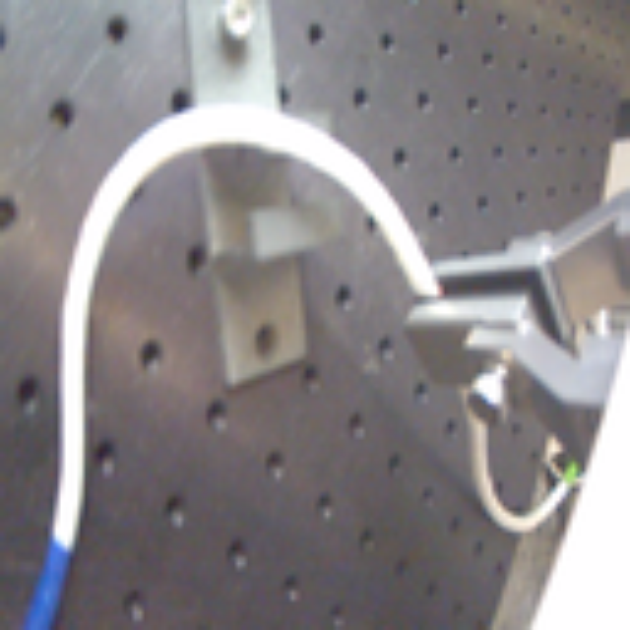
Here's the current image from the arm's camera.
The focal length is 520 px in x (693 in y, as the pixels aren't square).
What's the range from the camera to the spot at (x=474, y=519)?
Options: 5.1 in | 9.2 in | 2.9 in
9.2 in
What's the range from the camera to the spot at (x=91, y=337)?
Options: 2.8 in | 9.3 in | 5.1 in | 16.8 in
5.1 in
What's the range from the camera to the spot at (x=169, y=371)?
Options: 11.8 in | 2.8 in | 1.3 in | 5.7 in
5.7 in
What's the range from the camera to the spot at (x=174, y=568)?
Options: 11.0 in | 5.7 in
5.7 in
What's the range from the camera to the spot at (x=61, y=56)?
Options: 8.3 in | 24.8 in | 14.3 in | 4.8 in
4.8 in
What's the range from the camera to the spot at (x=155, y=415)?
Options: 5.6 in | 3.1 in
5.6 in
